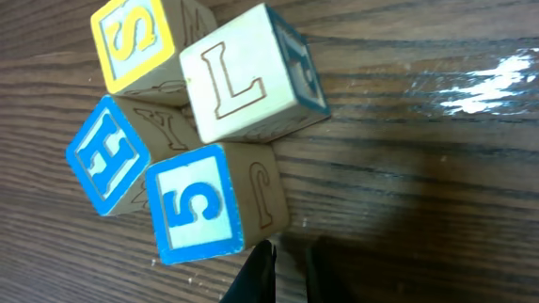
**Question:** To reach the yellow cube near (153, 20), which vertical direction in the picture must the blue-faced cube near (216, 193) travel?
**Answer:** up

**Question:** Would the blue-faced cube near (216, 193) turn out narrow enough for fingers spreading to 58 millimetres?
**Answer:** yep

**Question:** In this wrist photo, which way must the yellow cube near (153, 20) be shifted sideways to sit at the horizontal centre?
**Answer:** right

